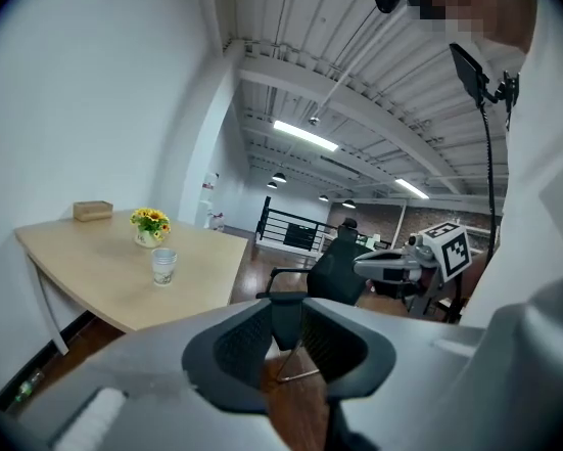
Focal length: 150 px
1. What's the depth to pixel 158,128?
About 0.924 meters.
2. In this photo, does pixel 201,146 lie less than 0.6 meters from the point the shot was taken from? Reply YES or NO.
NO
